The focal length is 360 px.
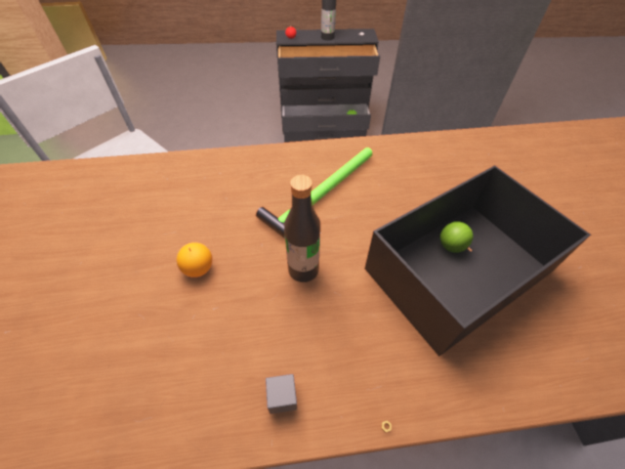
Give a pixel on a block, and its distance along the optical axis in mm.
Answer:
(280, 394), 508 mm

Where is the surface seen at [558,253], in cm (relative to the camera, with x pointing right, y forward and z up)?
(44.9, 64.9, -3.5)

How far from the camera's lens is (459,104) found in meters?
2.08

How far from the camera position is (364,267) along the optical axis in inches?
26.72

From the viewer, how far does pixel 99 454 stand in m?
0.50

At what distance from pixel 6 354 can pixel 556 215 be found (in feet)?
3.13

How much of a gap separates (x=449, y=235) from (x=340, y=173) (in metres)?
0.28

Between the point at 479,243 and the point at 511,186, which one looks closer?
the point at 511,186

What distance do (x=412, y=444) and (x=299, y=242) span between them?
0.34 m

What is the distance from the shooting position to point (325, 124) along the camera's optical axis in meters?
2.22

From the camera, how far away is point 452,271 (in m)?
0.68

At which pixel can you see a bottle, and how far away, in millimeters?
(302,233), 549 millimeters

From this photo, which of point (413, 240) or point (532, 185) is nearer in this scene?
point (413, 240)

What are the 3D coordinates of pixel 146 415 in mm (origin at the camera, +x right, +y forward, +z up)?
(-246, 528, -269)

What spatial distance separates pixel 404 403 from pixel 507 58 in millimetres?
2005

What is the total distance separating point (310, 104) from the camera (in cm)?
220.8

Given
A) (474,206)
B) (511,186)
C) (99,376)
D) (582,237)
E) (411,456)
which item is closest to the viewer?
(99,376)

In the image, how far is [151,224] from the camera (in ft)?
2.45

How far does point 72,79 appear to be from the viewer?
1.41 metres

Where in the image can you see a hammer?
(317,192)
